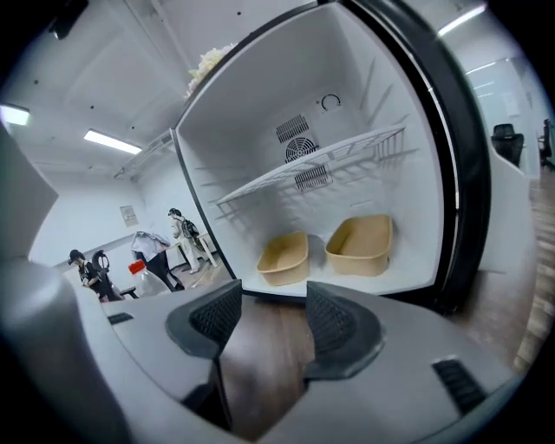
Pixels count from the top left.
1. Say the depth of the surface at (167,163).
117.1 inches.
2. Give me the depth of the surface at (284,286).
The surface at (284,286) sits about 10.1 inches away.
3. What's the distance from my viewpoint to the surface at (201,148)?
Its depth is about 10.7 inches.
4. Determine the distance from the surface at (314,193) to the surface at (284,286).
Best guess: 10.0 inches.
